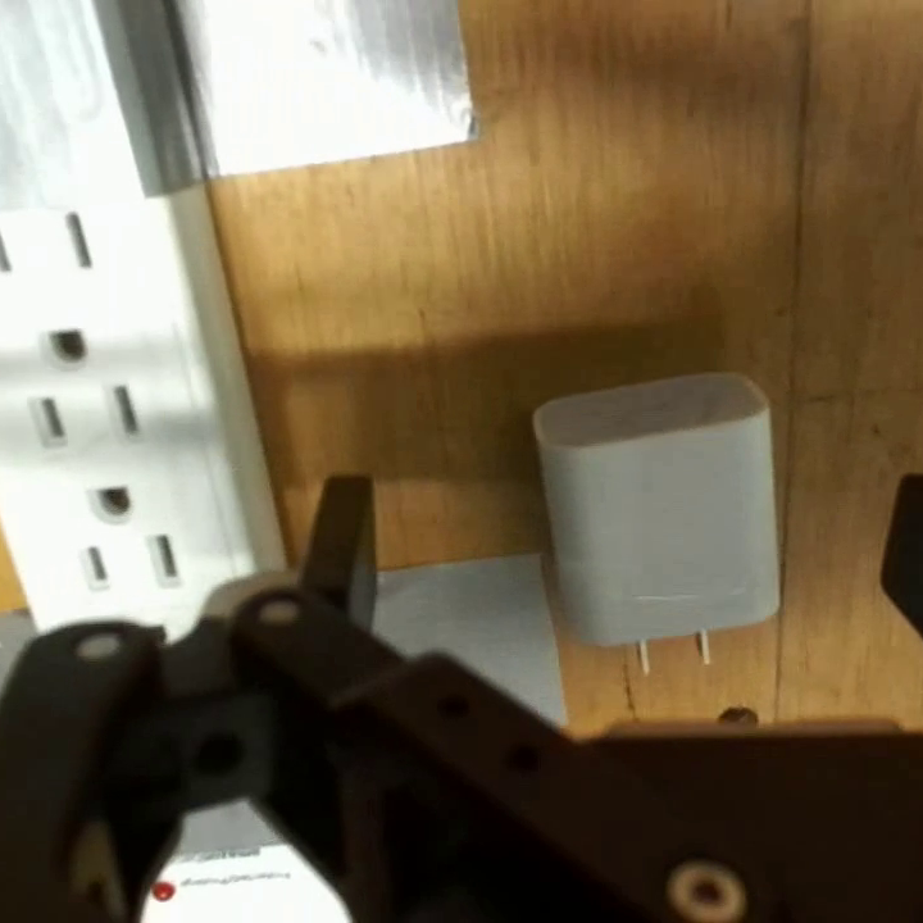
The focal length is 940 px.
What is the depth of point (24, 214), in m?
0.145
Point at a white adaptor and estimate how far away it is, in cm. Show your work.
Location: (658, 450)
Opposite edges: (646, 383), (685, 634)
Size in pixels = √((685 − 646)² + (634 − 383)²) = 254 px
Real size ≈ 4.8 cm
Distance from the camera = focal length × real size / size in pixels = 940 × 4.8 / 254 = 17.8 cm
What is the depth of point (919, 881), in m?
0.076
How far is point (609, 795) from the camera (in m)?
0.075
